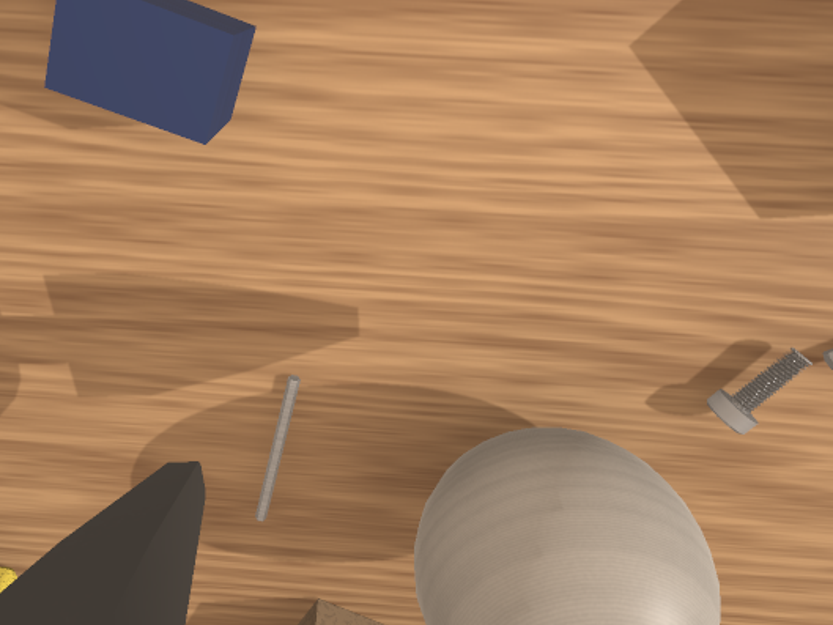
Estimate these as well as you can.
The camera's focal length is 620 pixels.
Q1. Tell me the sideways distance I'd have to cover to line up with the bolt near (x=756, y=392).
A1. 73 mm right

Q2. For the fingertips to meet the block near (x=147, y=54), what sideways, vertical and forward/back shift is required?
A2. 65 mm left, 62 mm up, 37 mm forward

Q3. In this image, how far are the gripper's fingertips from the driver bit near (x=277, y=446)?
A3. 87 mm

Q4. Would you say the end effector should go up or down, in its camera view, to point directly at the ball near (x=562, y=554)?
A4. down

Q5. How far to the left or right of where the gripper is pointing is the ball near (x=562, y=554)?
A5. 13 mm right

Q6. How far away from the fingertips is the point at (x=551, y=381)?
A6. 66 mm

